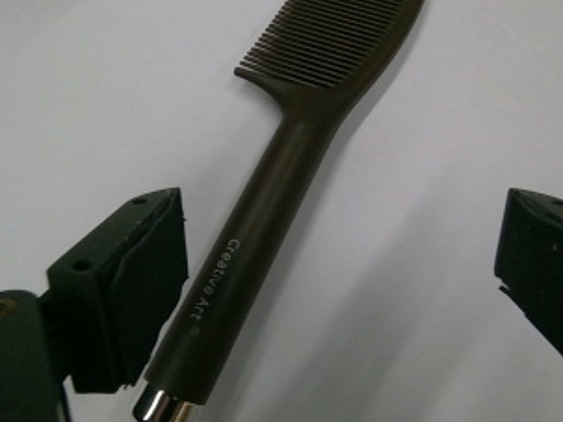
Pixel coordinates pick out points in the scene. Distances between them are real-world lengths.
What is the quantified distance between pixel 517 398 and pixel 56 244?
15.7cm

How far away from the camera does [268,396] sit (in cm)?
12.3

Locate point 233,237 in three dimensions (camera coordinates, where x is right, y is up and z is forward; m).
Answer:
(-0.014, -0.008, 0.119)

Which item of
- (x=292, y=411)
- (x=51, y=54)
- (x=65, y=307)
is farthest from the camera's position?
(x=51, y=54)

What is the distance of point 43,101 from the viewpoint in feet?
0.521

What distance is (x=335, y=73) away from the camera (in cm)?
14.5

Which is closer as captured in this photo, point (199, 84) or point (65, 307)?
point (65, 307)

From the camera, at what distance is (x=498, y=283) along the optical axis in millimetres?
128

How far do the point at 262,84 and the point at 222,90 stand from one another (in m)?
0.018

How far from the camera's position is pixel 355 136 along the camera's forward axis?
14.7cm

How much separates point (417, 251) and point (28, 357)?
0.111 m

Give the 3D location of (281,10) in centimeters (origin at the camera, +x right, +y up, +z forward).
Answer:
(0.0, 8.0, 16.1)

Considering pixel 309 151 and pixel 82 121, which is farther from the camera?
pixel 82 121

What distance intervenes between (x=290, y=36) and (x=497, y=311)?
0.123 meters

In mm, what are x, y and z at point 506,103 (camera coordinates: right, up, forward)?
(87, 42, 148)

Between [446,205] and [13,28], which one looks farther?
[13,28]

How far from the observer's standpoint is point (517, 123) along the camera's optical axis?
145mm

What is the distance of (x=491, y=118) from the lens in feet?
0.480

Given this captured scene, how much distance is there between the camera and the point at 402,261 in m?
0.133

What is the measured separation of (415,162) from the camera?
14.3 cm

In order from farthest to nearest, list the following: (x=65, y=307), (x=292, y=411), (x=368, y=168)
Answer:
(x=368, y=168) > (x=292, y=411) > (x=65, y=307)

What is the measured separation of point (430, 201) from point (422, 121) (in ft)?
0.104
